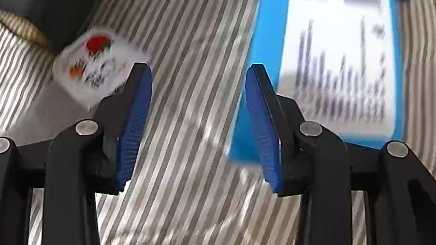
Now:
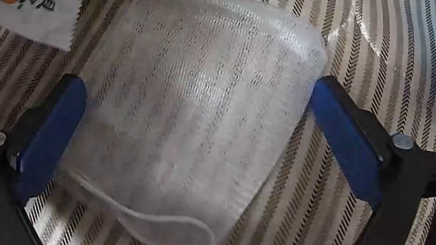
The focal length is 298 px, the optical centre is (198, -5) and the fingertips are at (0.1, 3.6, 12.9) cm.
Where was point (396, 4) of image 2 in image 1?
[209, 71]
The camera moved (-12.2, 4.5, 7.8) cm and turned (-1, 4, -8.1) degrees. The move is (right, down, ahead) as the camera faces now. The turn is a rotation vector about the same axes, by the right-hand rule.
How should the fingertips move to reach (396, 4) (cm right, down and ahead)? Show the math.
Same point in image 1: (209, 71)
Lens distortion: too large to triangulate
Depth ≈ 13.8 cm
Right of the camera ≈ 10.9 cm
Down from the camera ≈ 0.5 cm
Offset = (right, down, depth) − fingertips = (10.9, 0.5, 13.8) − (0.1, 3.6, 12.9) = (10.8, -3.1, 0.9) cm
Between the fingers? no
